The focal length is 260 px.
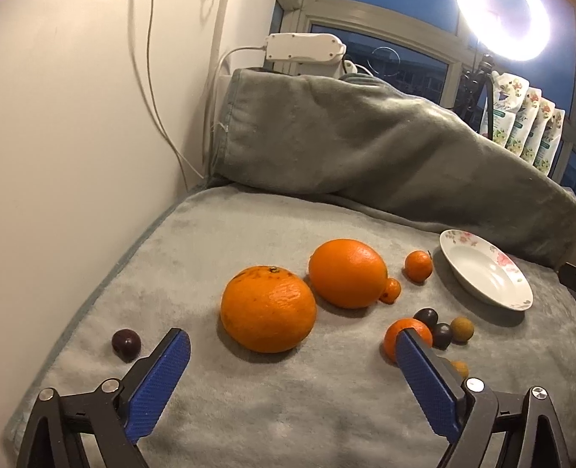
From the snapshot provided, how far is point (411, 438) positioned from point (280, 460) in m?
0.093

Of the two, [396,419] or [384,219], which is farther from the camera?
[384,219]

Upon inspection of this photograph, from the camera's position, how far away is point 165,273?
234 mm

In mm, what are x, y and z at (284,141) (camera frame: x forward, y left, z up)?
(376, 5, 140)

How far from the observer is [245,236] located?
30.7cm

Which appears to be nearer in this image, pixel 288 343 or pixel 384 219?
pixel 288 343

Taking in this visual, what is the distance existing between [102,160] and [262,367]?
0.229m

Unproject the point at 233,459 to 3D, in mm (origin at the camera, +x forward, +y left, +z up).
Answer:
(107, 33, -129)

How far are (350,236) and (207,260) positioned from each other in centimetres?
18.7

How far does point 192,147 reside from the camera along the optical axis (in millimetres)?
375

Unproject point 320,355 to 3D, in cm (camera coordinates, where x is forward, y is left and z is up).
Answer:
(18.4, -2.5, -9.3)

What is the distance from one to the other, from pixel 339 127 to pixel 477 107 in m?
0.314

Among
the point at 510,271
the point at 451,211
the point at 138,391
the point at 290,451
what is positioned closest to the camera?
the point at 138,391

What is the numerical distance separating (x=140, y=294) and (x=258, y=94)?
0.313 meters

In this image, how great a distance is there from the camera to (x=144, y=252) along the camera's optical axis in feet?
0.835

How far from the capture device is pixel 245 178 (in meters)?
0.389

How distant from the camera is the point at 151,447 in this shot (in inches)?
3.92

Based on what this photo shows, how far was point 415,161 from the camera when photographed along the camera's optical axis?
36.5 centimetres

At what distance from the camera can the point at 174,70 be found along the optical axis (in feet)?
0.851

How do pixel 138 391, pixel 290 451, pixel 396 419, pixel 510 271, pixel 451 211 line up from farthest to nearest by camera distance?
pixel 451 211 > pixel 510 271 > pixel 396 419 > pixel 290 451 > pixel 138 391

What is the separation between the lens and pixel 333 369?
0.174 metres

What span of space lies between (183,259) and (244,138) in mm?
200
